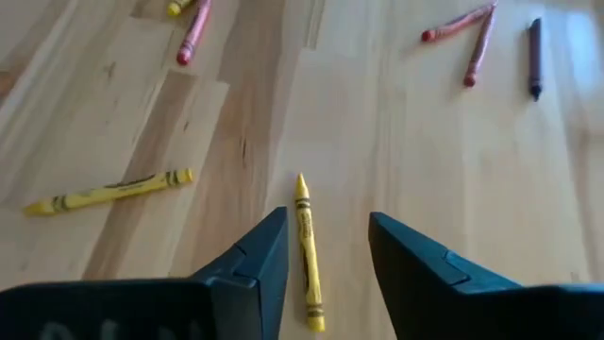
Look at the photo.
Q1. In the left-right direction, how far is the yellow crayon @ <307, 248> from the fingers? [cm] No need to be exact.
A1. Left: 1 cm.

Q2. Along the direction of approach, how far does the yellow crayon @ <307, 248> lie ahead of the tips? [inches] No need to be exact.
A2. 2 in.

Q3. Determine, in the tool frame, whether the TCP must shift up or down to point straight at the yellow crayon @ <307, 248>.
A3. Down.

